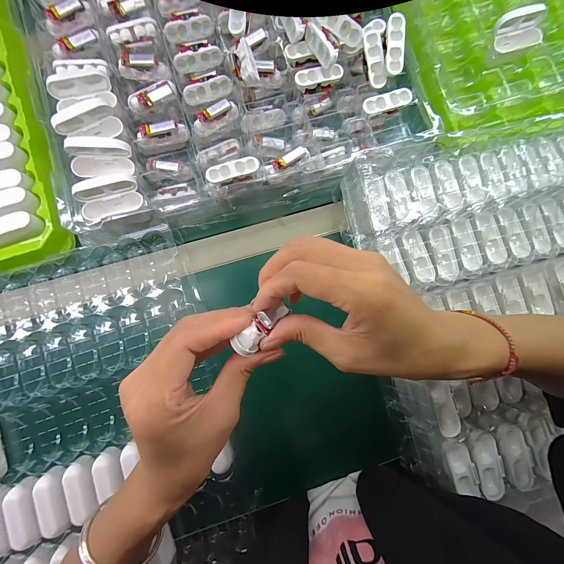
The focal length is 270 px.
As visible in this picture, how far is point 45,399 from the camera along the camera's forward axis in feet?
1.027

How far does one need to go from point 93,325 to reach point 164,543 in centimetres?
26.3

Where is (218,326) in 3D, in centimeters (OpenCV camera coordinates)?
(-3.9, 2.8, 16.4)

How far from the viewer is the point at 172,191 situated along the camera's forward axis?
359 millimetres

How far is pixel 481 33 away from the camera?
14.87 inches

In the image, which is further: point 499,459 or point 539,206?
point 539,206

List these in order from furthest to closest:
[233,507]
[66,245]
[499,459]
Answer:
1. [66,245]
2. [233,507]
3. [499,459]

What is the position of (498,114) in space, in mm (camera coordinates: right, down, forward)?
(308, -238, 389)

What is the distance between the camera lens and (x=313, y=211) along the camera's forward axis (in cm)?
37.5

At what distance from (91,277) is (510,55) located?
650 mm

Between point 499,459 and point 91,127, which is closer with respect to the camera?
point 499,459

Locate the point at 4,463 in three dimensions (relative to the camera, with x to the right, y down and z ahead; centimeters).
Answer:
(-31.6, 20.7, 30.1)

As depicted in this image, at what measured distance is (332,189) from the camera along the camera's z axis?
1.194 ft

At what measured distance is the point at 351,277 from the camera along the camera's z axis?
14.0 centimetres

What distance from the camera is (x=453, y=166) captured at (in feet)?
1.098

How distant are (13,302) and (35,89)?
256mm

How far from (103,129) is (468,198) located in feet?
1.467

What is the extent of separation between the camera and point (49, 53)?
32.8 centimetres

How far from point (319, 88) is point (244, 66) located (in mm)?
103

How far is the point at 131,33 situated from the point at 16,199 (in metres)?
0.252

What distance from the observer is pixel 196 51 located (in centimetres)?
35.1

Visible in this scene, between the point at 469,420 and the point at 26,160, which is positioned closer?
the point at 469,420

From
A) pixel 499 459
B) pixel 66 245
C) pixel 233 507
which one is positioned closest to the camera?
pixel 499 459
